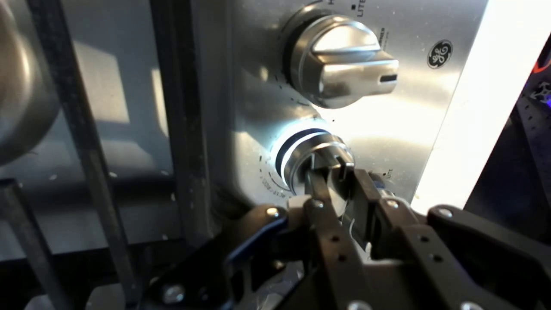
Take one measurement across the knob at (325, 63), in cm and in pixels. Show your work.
Physical size ≈ 4.3 cm
Opposite edges: (289, 75), (379, 46)
Size in the image = √((379 - 289)² + (75 - 46)²) = 95 px
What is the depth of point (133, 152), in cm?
21.7
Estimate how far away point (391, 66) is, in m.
0.137
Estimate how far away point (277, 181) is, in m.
0.202
